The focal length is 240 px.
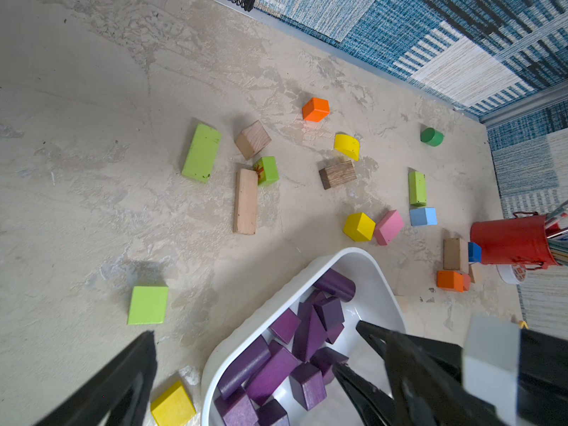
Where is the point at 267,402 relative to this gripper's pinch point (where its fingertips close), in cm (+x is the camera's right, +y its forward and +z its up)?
(-1.4, 17.3, -15.0)

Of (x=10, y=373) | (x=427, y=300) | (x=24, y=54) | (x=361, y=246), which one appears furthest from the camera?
(x=427, y=300)

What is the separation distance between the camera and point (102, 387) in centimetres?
6.6

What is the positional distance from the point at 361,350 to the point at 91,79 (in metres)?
0.45

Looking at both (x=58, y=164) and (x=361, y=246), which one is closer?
(x=58, y=164)

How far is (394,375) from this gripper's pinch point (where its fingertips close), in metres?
0.05

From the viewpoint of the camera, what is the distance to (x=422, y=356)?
80mm

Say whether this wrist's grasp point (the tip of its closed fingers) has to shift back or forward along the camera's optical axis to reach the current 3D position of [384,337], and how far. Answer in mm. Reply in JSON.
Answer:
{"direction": "forward", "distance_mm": 121}

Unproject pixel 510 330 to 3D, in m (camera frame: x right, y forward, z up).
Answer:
(0.128, 0.144, -0.062)

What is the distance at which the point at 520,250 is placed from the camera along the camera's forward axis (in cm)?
47.7

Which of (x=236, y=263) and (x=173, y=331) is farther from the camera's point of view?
(x=236, y=263)

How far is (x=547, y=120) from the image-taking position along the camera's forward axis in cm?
63.2

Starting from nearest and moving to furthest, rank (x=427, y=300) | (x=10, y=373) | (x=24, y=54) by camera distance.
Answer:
(x=10, y=373)
(x=24, y=54)
(x=427, y=300)

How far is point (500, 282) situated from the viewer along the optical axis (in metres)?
0.58

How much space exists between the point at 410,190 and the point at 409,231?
74mm

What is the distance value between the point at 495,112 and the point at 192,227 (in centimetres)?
87.0

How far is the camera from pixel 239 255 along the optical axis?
0.926 feet

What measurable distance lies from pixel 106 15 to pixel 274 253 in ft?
1.04

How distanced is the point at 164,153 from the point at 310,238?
0.686ft

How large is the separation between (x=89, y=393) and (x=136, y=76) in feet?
0.95

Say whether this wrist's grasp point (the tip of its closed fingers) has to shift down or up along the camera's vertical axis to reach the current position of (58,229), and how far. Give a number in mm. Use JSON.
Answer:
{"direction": "up", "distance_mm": 34}

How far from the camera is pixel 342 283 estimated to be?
31.2cm

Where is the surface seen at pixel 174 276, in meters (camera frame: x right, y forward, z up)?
(-0.115, 0.244, -0.062)

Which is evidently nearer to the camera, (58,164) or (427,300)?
(58,164)

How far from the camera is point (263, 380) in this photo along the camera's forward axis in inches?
10.24

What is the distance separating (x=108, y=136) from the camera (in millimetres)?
232

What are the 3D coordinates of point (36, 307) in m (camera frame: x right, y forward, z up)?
(-0.207, 0.189, -0.074)
